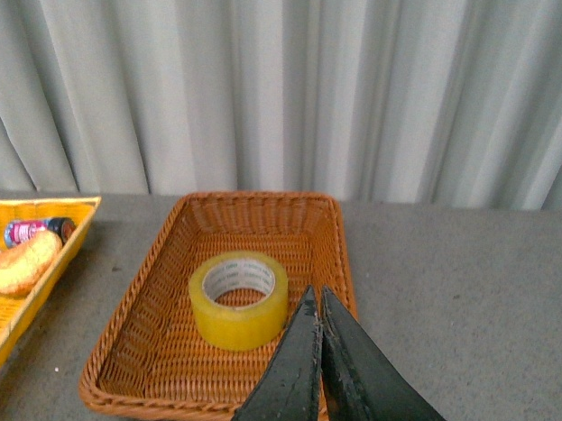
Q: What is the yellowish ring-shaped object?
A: It is a roll of tape.
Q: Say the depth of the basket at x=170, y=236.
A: about 0.489 m
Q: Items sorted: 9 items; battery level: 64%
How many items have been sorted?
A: 9 items have been sorted.
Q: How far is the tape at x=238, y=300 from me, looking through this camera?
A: about 0.450 m
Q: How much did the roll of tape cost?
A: Can't tell from the photo.
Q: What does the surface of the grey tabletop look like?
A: Speckled with small pale flecks.
